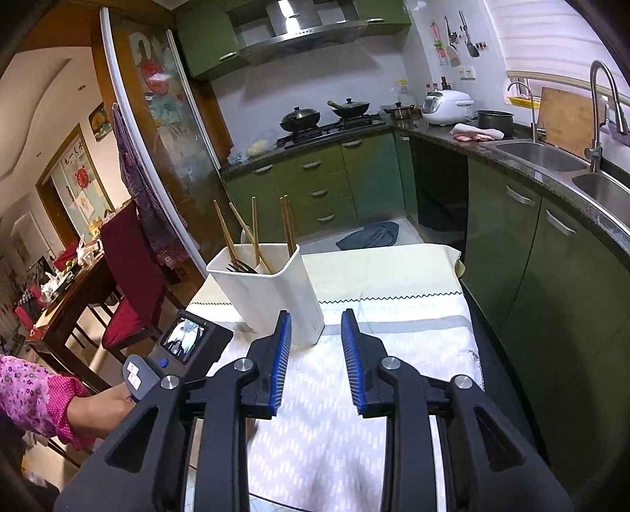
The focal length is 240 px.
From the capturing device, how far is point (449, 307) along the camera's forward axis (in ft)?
1.099

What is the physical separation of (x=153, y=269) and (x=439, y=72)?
2.381 meters

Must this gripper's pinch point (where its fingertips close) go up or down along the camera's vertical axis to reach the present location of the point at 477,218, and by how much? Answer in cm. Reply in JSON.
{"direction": "up", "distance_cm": 20.4}

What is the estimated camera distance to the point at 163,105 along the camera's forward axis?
99.4cm

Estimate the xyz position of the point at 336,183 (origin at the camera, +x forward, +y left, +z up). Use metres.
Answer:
(1.687, -0.171, 0.553)

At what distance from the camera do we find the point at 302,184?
1683 millimetres

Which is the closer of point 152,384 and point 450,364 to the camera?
point 152,384

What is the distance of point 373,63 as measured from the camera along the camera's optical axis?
5.095 feet

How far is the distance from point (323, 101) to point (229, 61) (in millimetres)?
876

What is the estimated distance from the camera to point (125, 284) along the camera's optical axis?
92.0cm

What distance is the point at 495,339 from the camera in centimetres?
84.8

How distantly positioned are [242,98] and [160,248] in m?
1.459

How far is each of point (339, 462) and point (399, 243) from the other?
1.603m

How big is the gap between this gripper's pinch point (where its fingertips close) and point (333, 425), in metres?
0.209

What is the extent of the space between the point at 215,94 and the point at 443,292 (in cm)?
229.8

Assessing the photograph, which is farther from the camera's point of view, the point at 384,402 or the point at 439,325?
the point at 439,325

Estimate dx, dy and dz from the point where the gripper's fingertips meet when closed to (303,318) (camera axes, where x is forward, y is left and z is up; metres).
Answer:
(0.197, 0.014, -0.043)

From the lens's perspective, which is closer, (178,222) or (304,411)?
(304,411)

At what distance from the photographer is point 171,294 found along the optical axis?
1442mm

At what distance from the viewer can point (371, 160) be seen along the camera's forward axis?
1581 millimetres

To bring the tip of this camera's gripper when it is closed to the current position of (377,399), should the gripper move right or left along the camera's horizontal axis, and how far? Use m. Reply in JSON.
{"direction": "right", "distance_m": 0.019}

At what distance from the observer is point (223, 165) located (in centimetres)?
170.1

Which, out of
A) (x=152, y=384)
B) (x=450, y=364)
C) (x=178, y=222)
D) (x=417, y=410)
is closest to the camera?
(x=417, y=410)

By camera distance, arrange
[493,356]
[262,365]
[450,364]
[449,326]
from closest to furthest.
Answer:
1. [262,365]
2. [450,364]
3. [449,326]
4. [493,356]

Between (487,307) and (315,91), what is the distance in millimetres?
2004

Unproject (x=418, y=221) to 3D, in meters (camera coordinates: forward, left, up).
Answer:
(1.586, -0.742, 0.269)

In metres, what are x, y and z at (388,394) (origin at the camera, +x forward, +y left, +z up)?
(0.067, -0.024, -0.043)
